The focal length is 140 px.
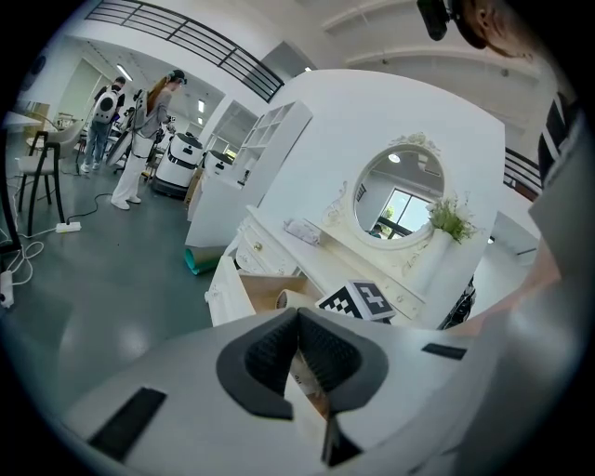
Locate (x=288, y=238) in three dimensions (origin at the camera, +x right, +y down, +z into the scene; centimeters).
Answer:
(-2.7, 1.4, 54.1)

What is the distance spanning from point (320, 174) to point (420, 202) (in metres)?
0.710

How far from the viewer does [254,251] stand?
57.6 cm

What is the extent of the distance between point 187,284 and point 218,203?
0.781 meters

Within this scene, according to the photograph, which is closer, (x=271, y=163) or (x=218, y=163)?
(x=271, y=163)

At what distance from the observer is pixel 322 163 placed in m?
1.040

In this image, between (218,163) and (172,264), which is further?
(218,163)

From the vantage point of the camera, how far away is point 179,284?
835mm

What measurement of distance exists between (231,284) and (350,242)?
0.649 metres

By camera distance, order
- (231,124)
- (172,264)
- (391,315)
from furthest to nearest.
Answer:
(231,124), (172,264), (391,315)

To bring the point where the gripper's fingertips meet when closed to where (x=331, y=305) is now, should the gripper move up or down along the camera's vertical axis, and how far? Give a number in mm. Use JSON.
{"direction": "down", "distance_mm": 43}

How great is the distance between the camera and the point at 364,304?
14.7 cm

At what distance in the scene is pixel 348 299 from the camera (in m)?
0.163

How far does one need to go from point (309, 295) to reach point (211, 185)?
125.9cm

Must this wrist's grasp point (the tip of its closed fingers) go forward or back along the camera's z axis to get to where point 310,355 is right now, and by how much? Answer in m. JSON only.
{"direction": "back", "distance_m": 0.025}

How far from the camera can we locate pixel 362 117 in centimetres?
86.1

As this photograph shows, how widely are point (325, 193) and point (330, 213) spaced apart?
189 millimetres

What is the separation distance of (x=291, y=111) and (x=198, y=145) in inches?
70.76

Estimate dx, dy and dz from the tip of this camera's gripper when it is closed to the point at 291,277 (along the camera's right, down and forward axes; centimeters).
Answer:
(-2.0, 6.7, 27.6)

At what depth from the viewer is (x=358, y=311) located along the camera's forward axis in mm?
144

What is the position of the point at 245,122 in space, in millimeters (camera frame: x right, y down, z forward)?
(-1292, -2939, 2954)

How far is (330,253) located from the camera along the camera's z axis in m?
0.706

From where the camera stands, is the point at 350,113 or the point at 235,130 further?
the point at 235,130

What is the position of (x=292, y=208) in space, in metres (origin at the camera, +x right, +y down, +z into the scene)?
(-0.027, -0.217, 1.142)

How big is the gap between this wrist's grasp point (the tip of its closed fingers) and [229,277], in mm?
162

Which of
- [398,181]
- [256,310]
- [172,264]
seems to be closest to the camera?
[256,310]

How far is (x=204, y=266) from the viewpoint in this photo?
1056 millimetres
